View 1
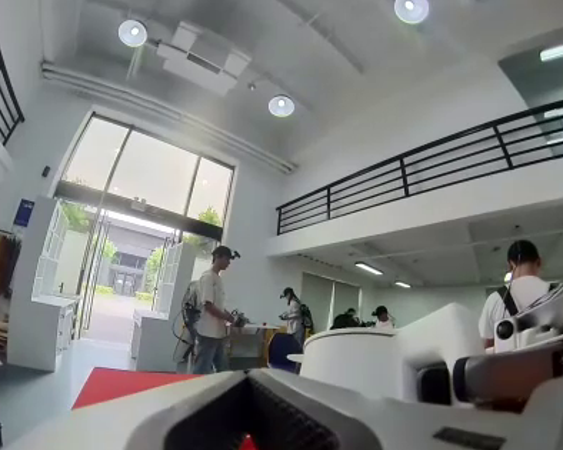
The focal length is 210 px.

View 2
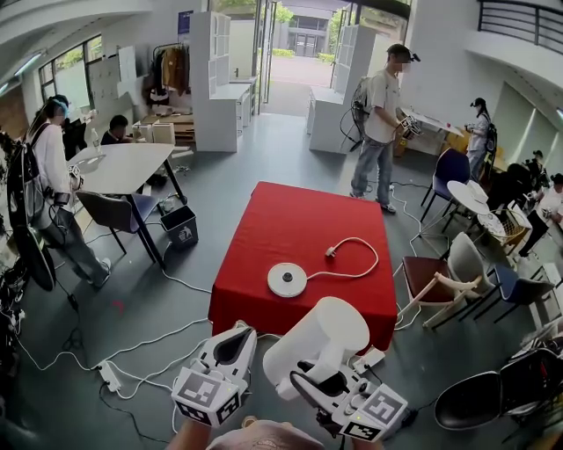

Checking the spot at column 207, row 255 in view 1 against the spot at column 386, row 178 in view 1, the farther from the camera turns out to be the spot at column 207, row 255 in view 1.
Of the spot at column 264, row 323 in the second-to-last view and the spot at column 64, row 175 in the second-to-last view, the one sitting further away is the spot at column 264, row 323 in the second-to-last view.
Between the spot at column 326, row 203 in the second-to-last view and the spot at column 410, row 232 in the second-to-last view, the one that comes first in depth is the spot at column 410, row 232 in the second-to-last view.
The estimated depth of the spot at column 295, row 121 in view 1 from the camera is 5.44 meters.
